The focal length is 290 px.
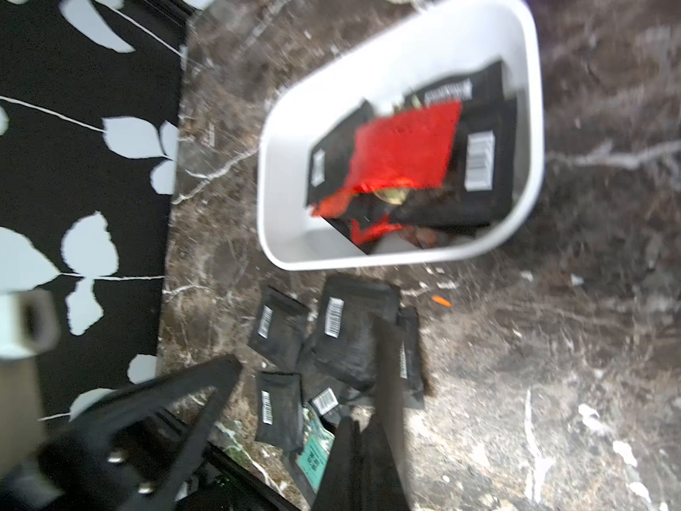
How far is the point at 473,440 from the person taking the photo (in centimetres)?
21.5

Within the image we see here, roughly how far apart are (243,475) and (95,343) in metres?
0.368

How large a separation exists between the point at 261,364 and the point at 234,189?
24.6cm

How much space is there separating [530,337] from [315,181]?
0.769 ft

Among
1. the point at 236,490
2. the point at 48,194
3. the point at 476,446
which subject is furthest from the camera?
the point at 48,194

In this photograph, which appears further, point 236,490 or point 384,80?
point 236,490

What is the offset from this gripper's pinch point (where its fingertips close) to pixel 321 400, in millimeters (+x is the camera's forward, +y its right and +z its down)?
(213, -26, 92)

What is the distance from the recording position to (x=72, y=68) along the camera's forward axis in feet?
1.654

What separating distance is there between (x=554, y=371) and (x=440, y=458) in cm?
11.2

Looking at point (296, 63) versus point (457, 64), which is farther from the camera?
point (296, 63)

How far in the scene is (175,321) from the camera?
53.0 cm

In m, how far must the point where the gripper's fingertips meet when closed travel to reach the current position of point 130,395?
0.129

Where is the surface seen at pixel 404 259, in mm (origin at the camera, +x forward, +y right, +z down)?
(193, 44, 3)

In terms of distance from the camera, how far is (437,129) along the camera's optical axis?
19.3cm

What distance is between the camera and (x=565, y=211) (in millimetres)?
193

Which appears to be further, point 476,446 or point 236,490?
point 236,490

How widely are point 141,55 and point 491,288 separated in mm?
716

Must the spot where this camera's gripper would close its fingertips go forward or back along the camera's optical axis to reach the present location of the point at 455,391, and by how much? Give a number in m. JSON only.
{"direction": "forward", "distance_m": 0.133}

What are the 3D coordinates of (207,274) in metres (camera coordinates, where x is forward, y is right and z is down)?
(0.478, -0.214, 0.029)

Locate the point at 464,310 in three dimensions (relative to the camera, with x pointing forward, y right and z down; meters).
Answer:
(0.228, 0.102, 0.042)

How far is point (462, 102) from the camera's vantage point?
0.700 feet

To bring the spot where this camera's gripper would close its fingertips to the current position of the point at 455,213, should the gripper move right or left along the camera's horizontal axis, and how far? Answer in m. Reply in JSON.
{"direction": "right", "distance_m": 0.075}

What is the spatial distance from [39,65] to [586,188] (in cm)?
73.2

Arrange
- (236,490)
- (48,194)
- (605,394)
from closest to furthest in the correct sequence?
1. (605,394)
2. (236,490)
3. (48,194)

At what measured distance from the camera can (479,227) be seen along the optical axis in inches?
7.72

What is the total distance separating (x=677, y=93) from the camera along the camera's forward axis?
0.164 m

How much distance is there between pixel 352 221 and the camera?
0.271m
